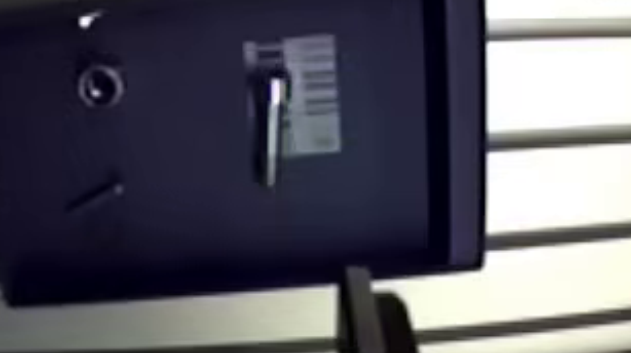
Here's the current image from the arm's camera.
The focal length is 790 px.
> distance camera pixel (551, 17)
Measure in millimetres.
approximately 321 millimetres
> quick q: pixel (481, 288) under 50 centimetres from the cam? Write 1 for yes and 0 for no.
1
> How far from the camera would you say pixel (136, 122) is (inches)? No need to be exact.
approximately 13 inches
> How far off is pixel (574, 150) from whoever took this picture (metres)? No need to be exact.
approximately 0.35 metres
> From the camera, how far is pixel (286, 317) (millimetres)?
approximately 371 millimetres
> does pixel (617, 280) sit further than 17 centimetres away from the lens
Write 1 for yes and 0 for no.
1
